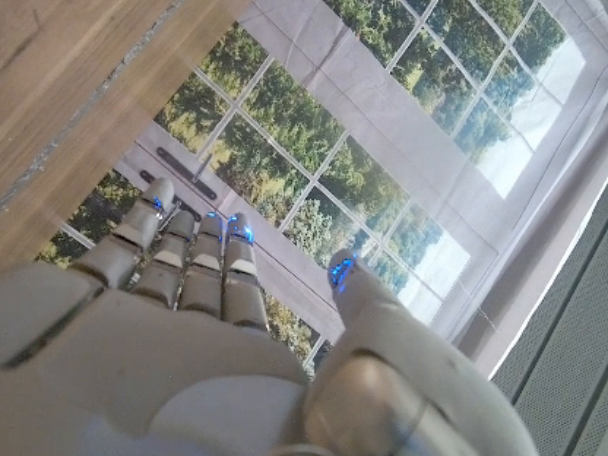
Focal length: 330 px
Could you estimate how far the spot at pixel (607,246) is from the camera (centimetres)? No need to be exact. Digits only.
153
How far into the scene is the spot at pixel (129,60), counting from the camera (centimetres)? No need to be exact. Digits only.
27
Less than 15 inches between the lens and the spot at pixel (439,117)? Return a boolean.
False
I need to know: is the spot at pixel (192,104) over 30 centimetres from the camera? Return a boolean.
True
